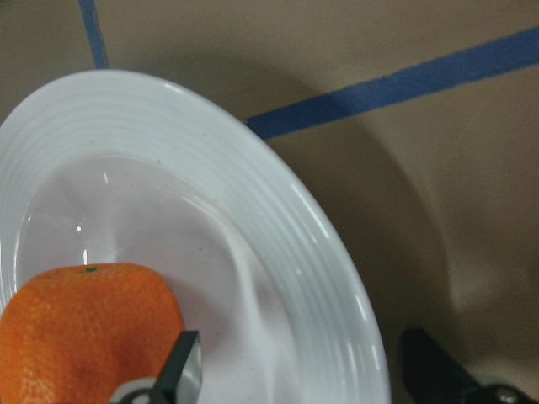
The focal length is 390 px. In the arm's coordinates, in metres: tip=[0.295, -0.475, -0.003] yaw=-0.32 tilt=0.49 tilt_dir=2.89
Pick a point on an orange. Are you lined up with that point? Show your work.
Orange: pixel (88, 328)
Going straight down, the gripper lands at: (300, 342)
Gap right in the image ≈ -0.058 m
Gap up in the image ≈ 0.018 m
Image right, in the arm's axes = (cos(yaw), sin(yaw)) = (cos(-0.32), sin(-0.32)) = (0.949, -0.315)
Image up, in the arm's axes = (-sin(yaw), cos(yaw)) = (0.315, 0.949)
Move = gap right × image right + gap up × image up = -0.058 × (0.949, -0.315) + 0.018 × (0.315, 0.949) = (-0.049, 0.035) m
Goal = tip + move = (0.295, -0.475) + (-0.049, 0.035) = (0.246, -0.440) m
Distance to move = √((-0.049)² + 0.035²) = 0.060 m
Lined up (within 0.02 m)? 0.060 ≥ 0.02, so no
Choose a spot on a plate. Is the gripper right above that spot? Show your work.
Plate: pixel (124, 167)
Going straight down, the gripper lands at: (300, 342)
Gap right in the image ≈ -0.067 m
Gap up in the image ≈ 0.073 m
Image right, in the arm's axes = (cos(yaw), sin(yaw)) = (cos(-0.32), sin(-0.32)) = (0.949, -0.315)
Image up, in the arm's axes = (-sin(yaw), cos(yaw)) = (0.315, 0.949)
Move = gap right × image right + gap up × image up = -0.067 × (0.949, -0.315) + 0.073 × (0.315, 0.949) = (-0.041, 0.090) m
Goal = tip + move = (0.295, -0.475) + (-0.041, 0.090) = (0.254, -0.385) m
Distance to move = √((-0.041)² + 0.090²) = 0.099 m
Lined up (within 0.02 m)? 0.099 ≥ 0.02, so no
